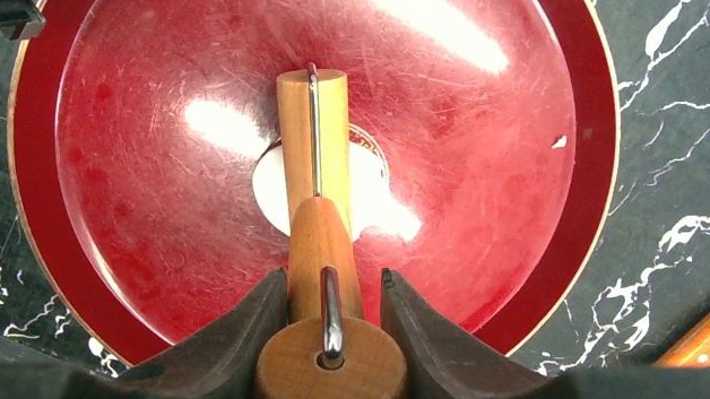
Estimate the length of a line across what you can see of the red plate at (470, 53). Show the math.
Real size: about 29.8 cm
Edges: (11, 157), (616, 138)
Size in the image = sqrt((616 - 11)^2 + (157 - 138)^2) = 605 px
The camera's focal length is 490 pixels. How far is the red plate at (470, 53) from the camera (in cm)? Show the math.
Depth = focal length * real size / size in the image = 490 * 29.8 / 605 = 24.1 cm
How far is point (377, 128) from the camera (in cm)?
26.0
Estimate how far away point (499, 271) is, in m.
0.30
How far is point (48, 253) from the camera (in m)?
0.25
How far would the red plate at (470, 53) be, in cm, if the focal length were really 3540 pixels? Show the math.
Depth = focal length * real size / size in the image = 3540 * 29.8 / 605 = 174.4 cm
